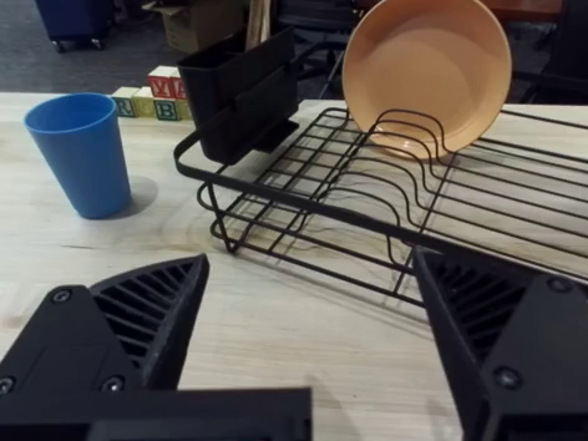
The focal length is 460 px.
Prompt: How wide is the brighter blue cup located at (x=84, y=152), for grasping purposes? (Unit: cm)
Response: 6.7

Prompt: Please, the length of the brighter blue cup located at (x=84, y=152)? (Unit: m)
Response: 0.121

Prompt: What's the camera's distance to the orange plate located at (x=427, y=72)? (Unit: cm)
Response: 49.8

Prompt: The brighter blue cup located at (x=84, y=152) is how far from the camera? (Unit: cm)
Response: 39.4

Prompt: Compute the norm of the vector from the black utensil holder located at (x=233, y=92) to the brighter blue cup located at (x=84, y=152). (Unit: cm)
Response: 14.1

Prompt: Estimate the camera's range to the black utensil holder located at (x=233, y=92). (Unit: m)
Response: 0.421

